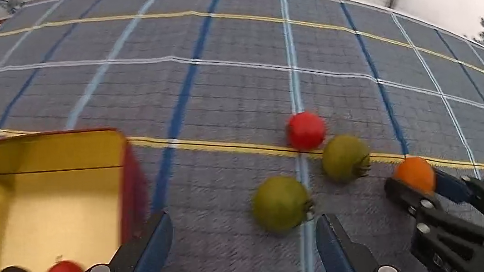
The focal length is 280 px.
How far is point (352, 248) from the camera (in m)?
0.085
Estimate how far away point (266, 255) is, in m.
0.170
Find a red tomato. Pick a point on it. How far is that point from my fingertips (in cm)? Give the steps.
Where the fingertips would meet: pixel (241, 215), depth ≈ 13.1 cm
Red tomato: pixel (305, 128), depth ≈ 20.6 cm
Forward = object depth - fingertip depth = 20.6 - 13.1 = 7.5 cm
Right of the fingertips ≈ 4.8 cm
Down from the fingertips ≈ -4.6 cm
Distance = √(forward² + right² + down²) = √(7.5² + 4.8² + (-4.6)²) = 10.0 cm
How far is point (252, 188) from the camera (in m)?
0.200
